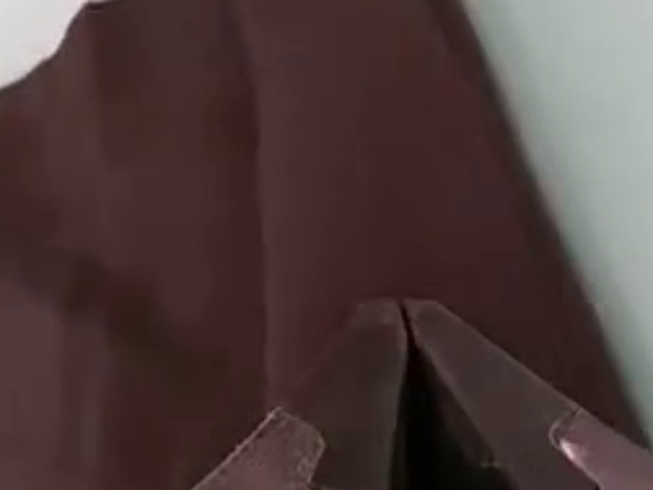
the spot at (522, 434)/the towel at (185, 216) farther from lens - The towel at (185, 216).
farther target (the spot at (646, 359), the spot at (599, 442)) - The spot at (646, 359).
Euclidean the spot at (535, 149)–the towel at (185, 216) - 9.3 cm.
the spot at (535, 149) z-depth - 18.7 cm.
3D dist the spot at (99, 73) to the spot at (522, 434) - 22.3 cm.
